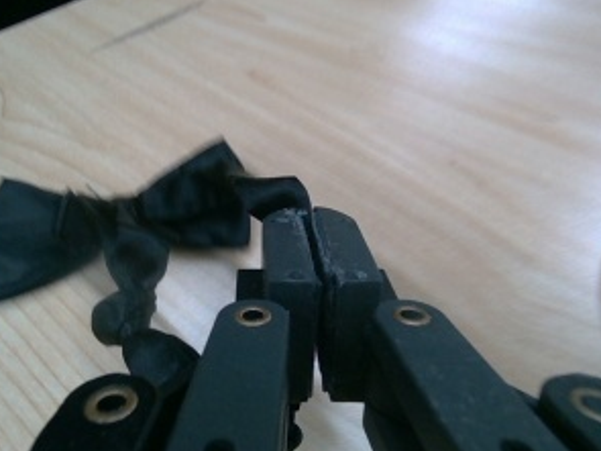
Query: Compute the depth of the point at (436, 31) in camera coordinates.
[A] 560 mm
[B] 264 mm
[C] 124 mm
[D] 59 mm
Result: B
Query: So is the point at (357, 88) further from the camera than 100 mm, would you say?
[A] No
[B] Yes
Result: B
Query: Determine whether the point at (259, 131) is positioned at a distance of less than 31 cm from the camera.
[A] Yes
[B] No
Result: A
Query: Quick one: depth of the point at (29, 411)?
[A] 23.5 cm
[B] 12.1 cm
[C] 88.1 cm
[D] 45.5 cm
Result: B
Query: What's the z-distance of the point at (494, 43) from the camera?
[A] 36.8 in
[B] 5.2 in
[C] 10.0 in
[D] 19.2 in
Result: C
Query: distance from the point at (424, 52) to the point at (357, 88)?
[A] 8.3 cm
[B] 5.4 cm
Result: B
